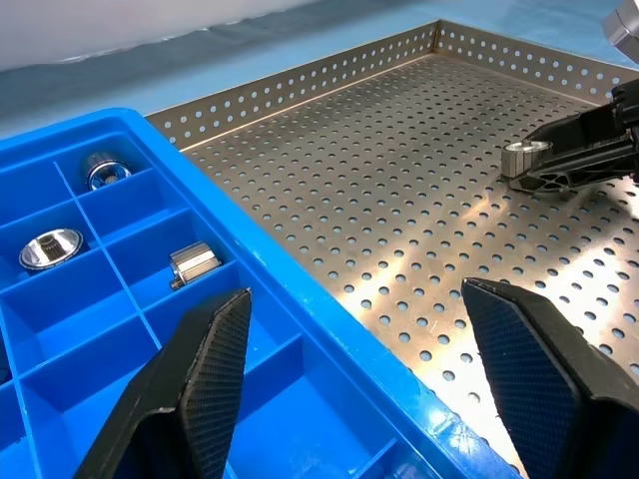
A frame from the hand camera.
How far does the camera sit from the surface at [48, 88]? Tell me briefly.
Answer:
The surface at [48, 88] sits 45.5 cm from the camera.
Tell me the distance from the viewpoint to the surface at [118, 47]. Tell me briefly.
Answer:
The distance between the lens and the surface at [118, 47] is 55.7 cm.
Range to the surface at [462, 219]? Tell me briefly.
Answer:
The distance from the camera to the surface at [462, 219] is 28.2 cm.
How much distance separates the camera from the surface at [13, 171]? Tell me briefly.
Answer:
The range from the camera to the surface at [13, 171] is 26.4 cm.
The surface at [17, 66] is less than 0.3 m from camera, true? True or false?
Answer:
False.
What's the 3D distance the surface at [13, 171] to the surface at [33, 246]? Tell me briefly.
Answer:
The surface at [13, 171] and the surface at [33, 246] sit about 7.1 cm from each other.
